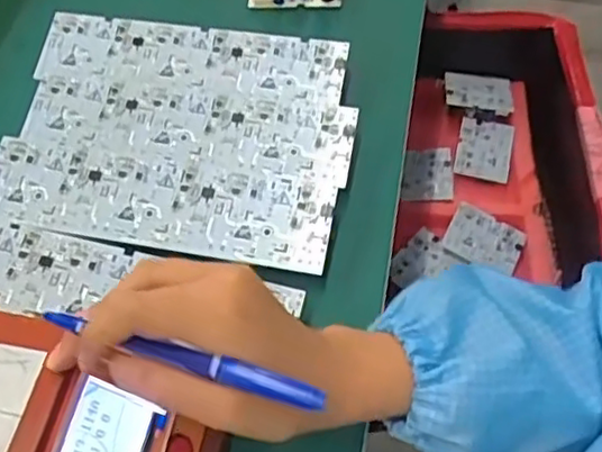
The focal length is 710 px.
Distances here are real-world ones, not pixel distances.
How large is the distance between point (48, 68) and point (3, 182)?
4.37 inches

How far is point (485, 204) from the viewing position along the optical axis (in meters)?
0.793

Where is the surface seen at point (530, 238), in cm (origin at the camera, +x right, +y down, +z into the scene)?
(24.6, 1.4, 76.2)

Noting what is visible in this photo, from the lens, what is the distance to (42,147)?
0.492 metres

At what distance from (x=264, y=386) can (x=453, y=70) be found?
0.640 metres

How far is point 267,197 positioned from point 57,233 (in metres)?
0.138

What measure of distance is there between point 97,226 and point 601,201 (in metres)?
0.477

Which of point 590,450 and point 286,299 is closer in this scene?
point 590,450

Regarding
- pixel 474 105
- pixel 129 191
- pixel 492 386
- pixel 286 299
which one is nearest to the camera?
pixel 492 386

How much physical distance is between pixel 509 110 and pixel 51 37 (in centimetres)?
53.3

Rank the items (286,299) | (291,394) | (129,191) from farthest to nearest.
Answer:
(129,191) > (286,299) > (291,394)

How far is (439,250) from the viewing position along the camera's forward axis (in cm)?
75.4

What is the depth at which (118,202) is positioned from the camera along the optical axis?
0.471 m

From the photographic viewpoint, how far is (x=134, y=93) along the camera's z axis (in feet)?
1.693

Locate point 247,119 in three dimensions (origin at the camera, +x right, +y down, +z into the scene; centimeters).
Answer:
(-3.8, -7.6, 50.0)

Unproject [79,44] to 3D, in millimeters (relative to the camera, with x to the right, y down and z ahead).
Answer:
(-174, -143, 549)

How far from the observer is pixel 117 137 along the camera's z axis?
50.2cm

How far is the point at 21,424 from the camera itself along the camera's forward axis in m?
0.323

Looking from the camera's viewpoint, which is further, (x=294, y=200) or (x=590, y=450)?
(x=294, y=200)

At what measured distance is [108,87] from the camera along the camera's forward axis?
52.0 centimetres

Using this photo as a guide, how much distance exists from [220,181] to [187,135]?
54 mm

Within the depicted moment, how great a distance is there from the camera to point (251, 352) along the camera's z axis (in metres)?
0.314

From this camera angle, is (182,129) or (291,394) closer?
(291,394)
